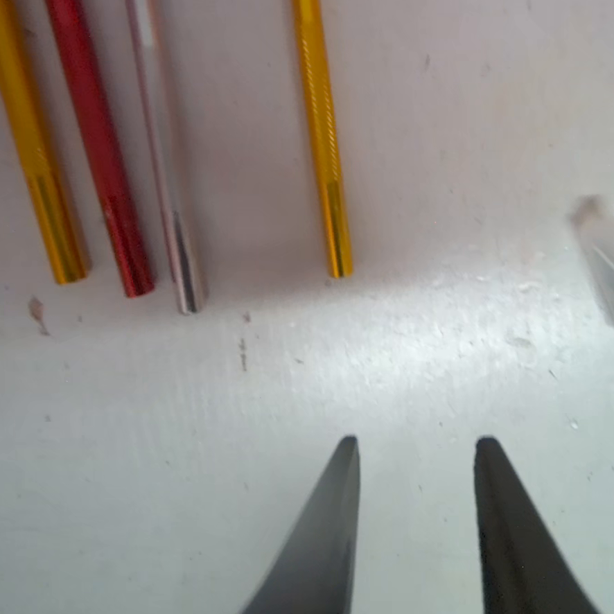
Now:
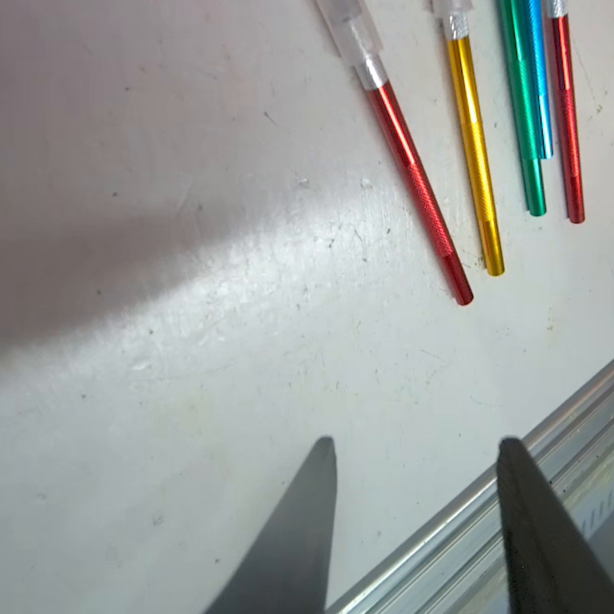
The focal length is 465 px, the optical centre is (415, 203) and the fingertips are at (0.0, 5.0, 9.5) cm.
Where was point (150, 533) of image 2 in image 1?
out of view
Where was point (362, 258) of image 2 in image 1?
out of view
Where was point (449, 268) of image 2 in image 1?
out of view
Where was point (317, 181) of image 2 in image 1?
[584, 423]
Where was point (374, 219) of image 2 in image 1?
out of view
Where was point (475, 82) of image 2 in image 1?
out of view
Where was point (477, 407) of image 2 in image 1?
out of view
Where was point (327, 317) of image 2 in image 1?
[577, 538]
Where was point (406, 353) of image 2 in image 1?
out of view
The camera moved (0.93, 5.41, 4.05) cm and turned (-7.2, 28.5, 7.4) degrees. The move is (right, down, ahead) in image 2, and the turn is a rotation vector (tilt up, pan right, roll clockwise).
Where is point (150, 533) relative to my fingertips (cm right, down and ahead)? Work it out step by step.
Same point in image 1: out of view, so can't triangulate
Depth by eye ~ 13.3 cm
Right of the camera ~ -7.6 cm
Down from the camera ~ 8.9 cm
Offset = (right, down, depth) - fingertips = (-7.6, 8.9, 13.3) - (0.0, 5.0, 9.5) = (-7.6, 3.9, 3.8) cm
If I closed now, would that point be between the fingertips? no
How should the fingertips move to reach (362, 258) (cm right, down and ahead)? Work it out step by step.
Same point in image 1: out of view, so can't triangulate
Depth by eye ~ 15.8 cm
Right of the camera = (x - centre x) * depth / focal length = (362 - 415) * 15.8 / 465 = -1.8 cm
Down from the camera = (y - centre y) * depth / focal length = (258 - 203) * 15.8 / 465 = 1.9 cm
Offset = (right, down, depth) - fingertips = (-1.8, 1.9, 15.8) - (0.0, 5.0, 9.5) = (-1.8, -3.1, 6.3) cm
If I closed now, would that point be between the fingertips? no
